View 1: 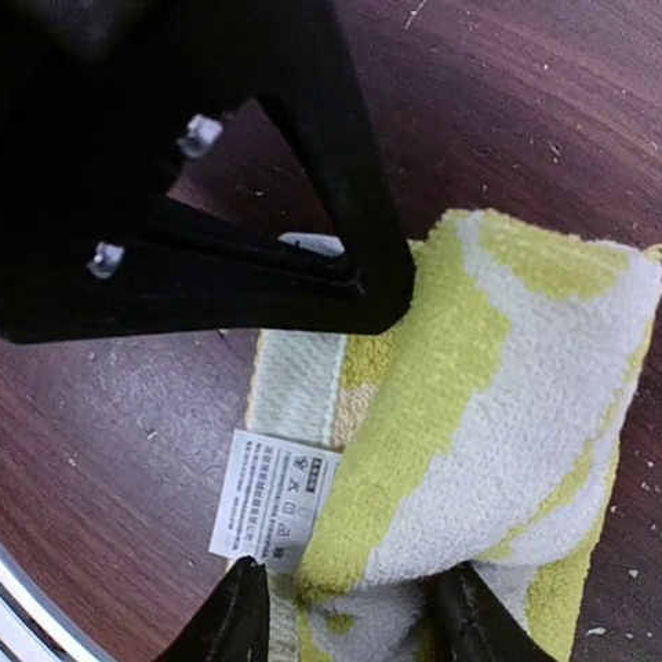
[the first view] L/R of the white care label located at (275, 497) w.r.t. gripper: Left
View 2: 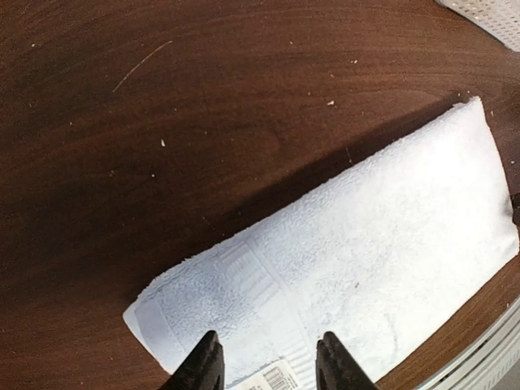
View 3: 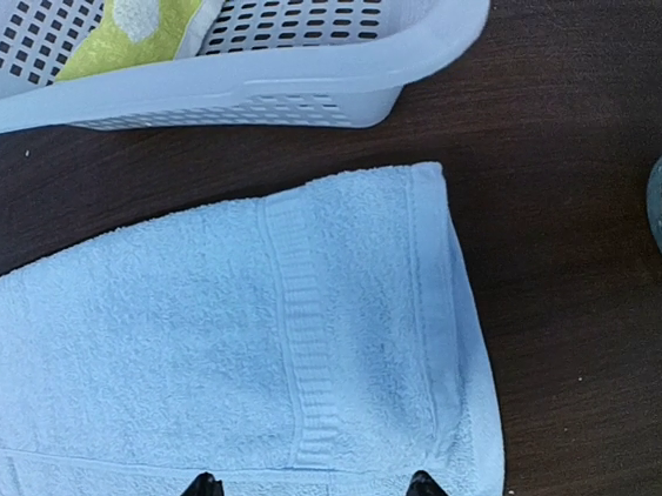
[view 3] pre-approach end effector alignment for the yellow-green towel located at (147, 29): Left by 8.8 cm; up by 14.1 cm
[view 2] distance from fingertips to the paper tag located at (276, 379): 10.3 cm
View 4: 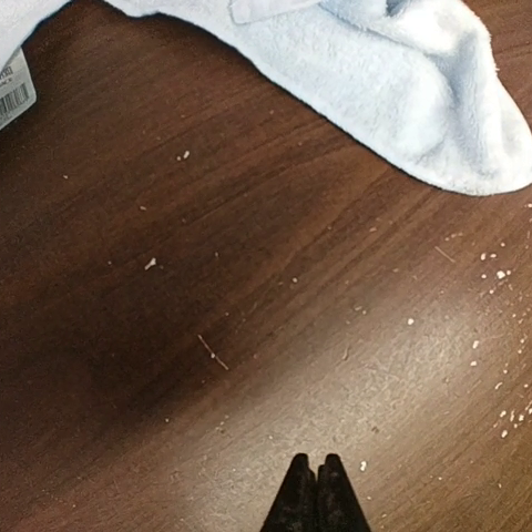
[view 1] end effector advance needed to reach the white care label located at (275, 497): 2.4 cm
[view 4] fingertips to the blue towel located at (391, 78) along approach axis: 12.3 cm
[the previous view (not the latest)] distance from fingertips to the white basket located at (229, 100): 10.5 cm
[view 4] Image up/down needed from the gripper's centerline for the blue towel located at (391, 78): Up
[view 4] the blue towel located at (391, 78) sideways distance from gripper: Right by 3.6 cm
